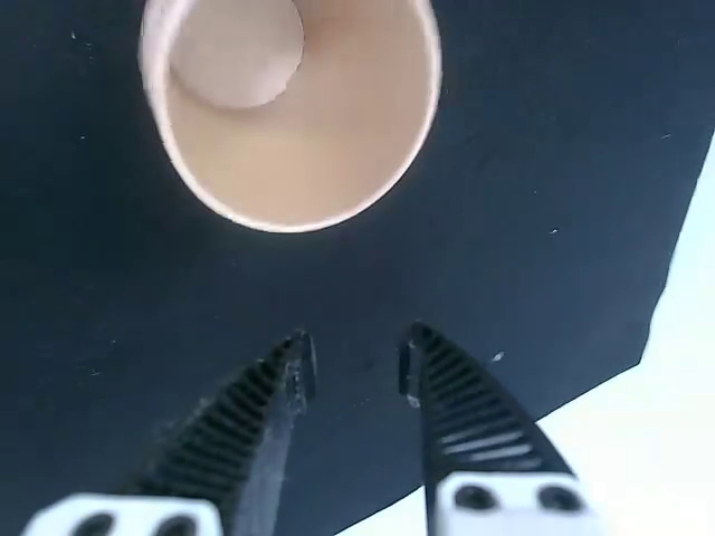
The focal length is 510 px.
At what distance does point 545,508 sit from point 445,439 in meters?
0.020

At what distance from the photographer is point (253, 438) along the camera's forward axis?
0.304ft

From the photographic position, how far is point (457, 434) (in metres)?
0.091

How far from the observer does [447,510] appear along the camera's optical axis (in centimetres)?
7.4

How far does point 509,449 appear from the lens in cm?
8.8

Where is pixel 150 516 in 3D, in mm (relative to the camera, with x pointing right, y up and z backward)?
(-28, -36, -72)

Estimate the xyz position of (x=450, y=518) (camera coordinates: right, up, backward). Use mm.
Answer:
(14, -37, -74)

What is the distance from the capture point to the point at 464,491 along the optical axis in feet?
0.255

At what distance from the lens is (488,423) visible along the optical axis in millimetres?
94

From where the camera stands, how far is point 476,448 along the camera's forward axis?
8.8 centimetres

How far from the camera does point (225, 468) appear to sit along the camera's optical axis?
85 millimetres

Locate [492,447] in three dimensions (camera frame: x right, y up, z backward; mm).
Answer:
(24, -32, -88)

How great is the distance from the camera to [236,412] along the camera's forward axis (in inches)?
3.85
